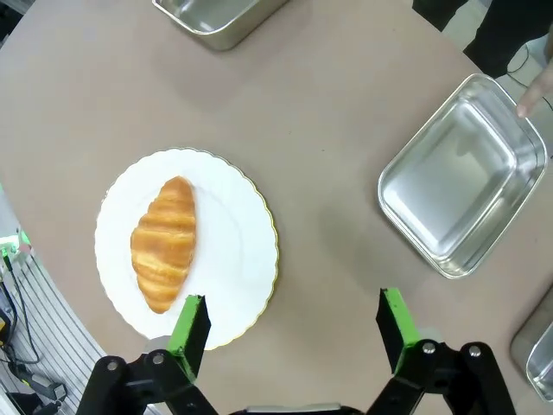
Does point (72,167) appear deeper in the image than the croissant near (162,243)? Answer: yep
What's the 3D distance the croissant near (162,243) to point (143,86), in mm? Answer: 202
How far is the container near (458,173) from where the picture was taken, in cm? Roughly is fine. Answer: 30
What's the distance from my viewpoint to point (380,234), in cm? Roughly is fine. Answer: 31
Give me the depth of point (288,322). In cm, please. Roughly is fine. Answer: 32
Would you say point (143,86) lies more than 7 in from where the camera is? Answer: yep
